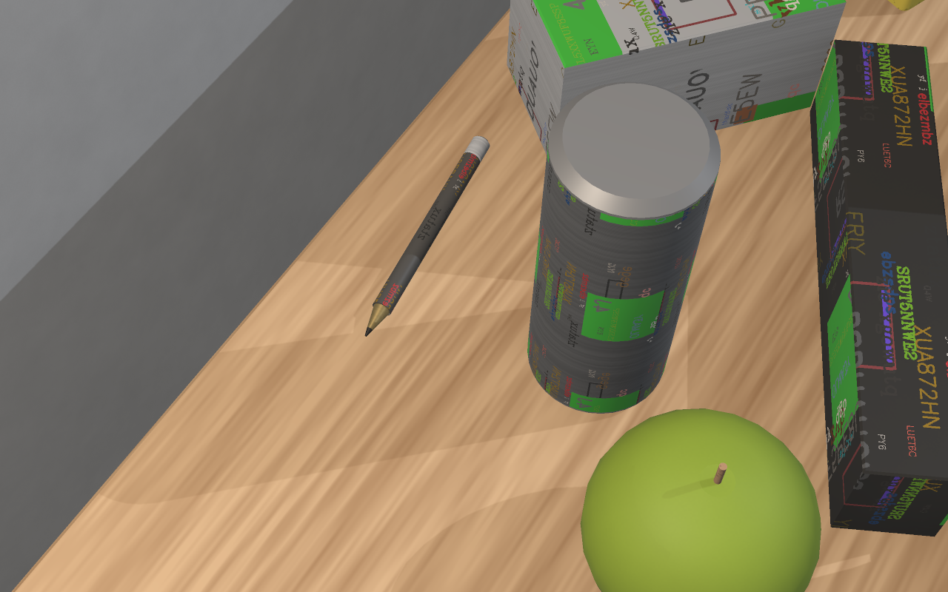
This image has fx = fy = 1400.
Prompt: What is the Euclidean distance between the can at pixel (617, 241) and the box at pixel (882, 288)? Measure in centimetres. No need to be exact. Format: JSON
Response: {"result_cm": 13}

Prompt: Find the distance between the spot at (221, 425) and the camera. Measure in centimetres. No need to be exact. Format: JSON
Response: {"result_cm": 52}

Prompt: distance camera the pen at pixel (427, 231)
Measure in centimetres. No need to be exact. Format: JSON
Response: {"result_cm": 56}

Prompt: Range to the box at pixel (882, 288)? Measure in centimetres. No need to be exact. Format: JSON
Response: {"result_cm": 50}

